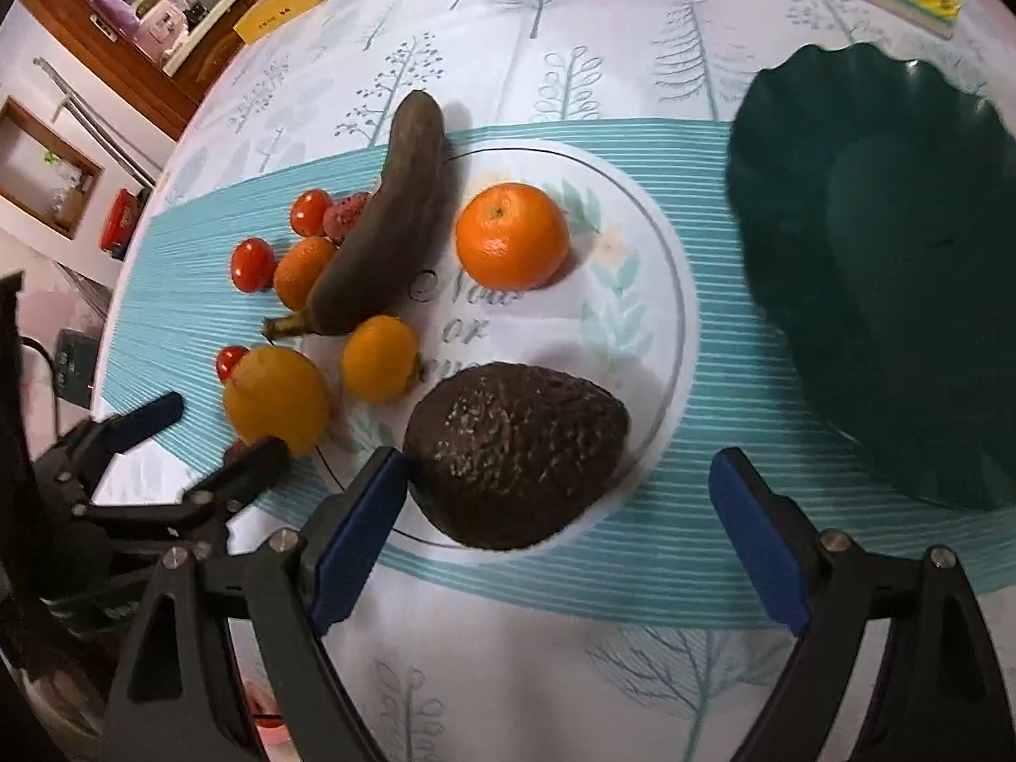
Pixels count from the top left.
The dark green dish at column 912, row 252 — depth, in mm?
Its depth is about 140 mm.
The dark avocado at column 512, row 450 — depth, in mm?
Its depth is about 111 mm.
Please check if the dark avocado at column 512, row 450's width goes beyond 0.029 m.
yes
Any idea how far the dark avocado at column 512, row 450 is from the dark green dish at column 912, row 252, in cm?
Roughly 18.5 cm in a straight line.
